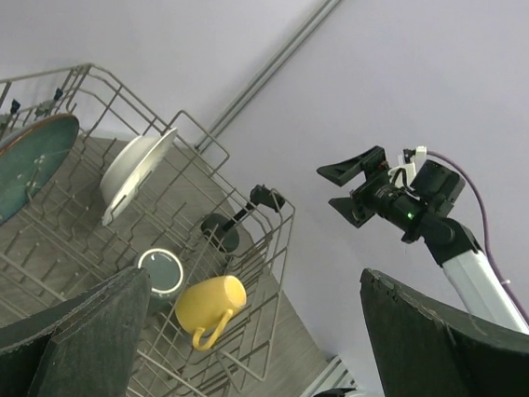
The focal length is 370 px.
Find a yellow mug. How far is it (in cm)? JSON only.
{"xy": [206, 307], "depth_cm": 58.6}
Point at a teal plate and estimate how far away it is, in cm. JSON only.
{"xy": [20, 165], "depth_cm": 47.4}
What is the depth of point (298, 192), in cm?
97.6
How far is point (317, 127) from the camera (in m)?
0.939
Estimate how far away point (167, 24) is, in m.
0.706
